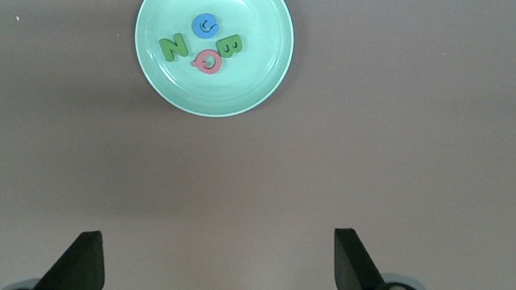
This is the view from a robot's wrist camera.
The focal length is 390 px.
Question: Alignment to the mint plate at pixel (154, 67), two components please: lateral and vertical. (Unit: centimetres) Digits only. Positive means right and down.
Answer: (-10.3, -5.4)

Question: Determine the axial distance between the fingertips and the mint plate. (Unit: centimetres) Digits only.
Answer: 35.5

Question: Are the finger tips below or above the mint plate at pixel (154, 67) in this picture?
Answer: below

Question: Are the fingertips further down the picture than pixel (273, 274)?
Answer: no

